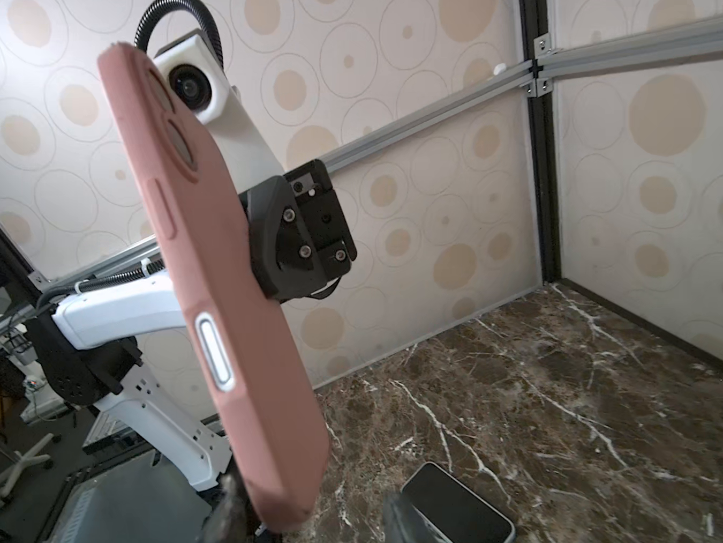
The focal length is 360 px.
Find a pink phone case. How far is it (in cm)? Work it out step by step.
Position in the image: (273, 422)
Endpoints: (133, 47), (308, 516)
Apparent size = sqrt((308 - 133)^2 + (516 - 47)^2) = 501 px
Physical size: about 14.0 cm
Distance = focal length * physical size / apparent size = 360 * 14.0 / 501 = 10.1 cm
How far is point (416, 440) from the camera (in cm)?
62.7
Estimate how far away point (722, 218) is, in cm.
49.3
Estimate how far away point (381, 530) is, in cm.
53.1
